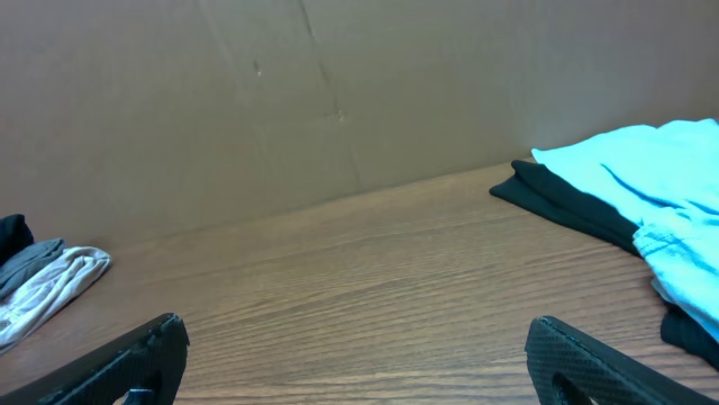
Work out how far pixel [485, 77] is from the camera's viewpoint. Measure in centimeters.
Its depth is about 55cm.
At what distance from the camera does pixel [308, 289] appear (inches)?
It's roughly 17in from the lens.
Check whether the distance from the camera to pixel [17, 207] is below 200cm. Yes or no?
yes
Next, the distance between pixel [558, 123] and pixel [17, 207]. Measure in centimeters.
My estimate is 104cm.
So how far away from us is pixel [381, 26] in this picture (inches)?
Approximately 21in.
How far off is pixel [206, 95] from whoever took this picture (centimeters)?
About 60cm from the camera.
